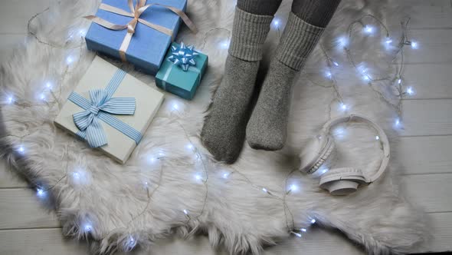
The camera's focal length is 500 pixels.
What is the true 3D distance from the blue ribbon on gift box near (103, 113) to the gift box lid near (123, 91) in mm? Tell me briefly. approx 65 mm
What is the true 3D distance from the cream gift box near (116, 104) to the white headphone near (326, 152) in mm? Tell me briefly. approx 458 mm
What is the true 3D distance from the gray wool sock near (236, 87) to the headphone headband near (378, 131) in mm? Tell me briefly. approx 332 mm
What is the true 3D distance from the point at (252, 53) to the point at (31, 54) in mm? Tell me briefly. approx 503 mm
What is the true 3D distance from the point at (165, 63) to the point at (378, 124) in mm? Tell me briefly. approx 495 mm
What's the distance from my viewpoint to the headphone headband in mm? Tell me briefly. I'd say 1101 mm.
Give me the depth of the blue ribbon on gift box near (103, 113). [mm] Tell me briefly. 1067 mm from the camera.
